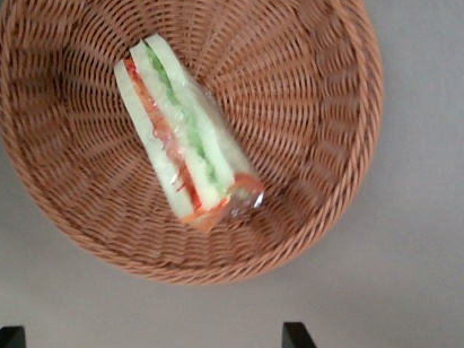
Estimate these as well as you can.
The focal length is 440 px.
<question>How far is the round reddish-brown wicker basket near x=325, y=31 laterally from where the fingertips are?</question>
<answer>Maybe 9.2 cm to the right.</answer>
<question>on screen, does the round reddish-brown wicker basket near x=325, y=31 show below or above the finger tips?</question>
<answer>The round reddish-brown wicker basket near x=325, y=31 appears above the finger tips in the photo.</answer>
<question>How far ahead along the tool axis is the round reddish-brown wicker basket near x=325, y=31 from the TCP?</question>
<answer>17.0 cm forward.</answer>
